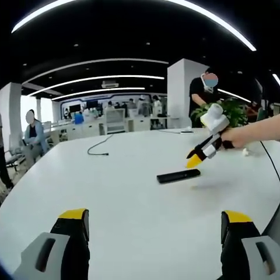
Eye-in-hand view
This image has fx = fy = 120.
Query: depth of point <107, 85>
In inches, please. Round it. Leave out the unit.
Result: 195
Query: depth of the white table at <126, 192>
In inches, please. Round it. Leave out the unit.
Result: 12
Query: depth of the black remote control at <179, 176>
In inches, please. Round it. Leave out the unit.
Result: 14
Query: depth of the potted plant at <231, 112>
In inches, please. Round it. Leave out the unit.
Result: 24
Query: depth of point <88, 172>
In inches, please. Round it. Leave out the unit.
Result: 17
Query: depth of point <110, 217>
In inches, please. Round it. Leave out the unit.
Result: 9
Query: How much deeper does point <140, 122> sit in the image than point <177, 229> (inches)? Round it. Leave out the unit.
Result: 103
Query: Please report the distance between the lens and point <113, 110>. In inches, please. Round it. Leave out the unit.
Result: 98
